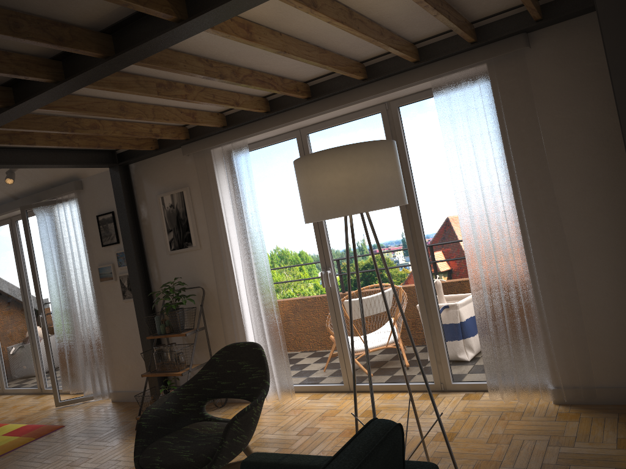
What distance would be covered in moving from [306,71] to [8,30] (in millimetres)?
2066

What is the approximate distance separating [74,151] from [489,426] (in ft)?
13.2

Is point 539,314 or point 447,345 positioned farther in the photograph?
point 447,345

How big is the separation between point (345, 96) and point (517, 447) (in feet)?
8.33

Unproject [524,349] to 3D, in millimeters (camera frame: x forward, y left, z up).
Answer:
(3527, -1379, -900)

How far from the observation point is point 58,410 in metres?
5.81

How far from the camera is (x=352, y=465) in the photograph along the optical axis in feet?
4.80

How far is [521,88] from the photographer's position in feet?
11.2

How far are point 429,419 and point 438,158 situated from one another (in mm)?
1832

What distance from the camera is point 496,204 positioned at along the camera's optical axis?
356 cm

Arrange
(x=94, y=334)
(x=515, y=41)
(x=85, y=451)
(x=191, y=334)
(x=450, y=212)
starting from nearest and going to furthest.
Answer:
(x=515, y=41) < (x=450, y=212) < (x=85, y=451) < (x=191, y=334) < (x=94, y=334)

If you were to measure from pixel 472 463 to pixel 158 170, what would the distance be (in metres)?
3.66

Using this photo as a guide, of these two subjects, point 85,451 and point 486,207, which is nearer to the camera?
point 486,207

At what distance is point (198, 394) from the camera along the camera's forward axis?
3158 millimetres

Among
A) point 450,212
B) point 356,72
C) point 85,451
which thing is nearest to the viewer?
point 356,72

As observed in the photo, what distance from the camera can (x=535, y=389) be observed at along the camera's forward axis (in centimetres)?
353

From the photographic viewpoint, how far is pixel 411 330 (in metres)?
4.21

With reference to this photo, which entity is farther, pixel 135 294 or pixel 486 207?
pixel 135 294

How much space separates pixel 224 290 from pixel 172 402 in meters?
1.75

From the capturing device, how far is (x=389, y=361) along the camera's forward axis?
433 cm

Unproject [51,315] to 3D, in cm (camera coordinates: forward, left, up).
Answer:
(595, 288, -114)

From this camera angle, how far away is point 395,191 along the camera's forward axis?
222 cm

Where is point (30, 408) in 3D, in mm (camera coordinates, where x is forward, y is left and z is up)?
(6137, 3196, -2231)
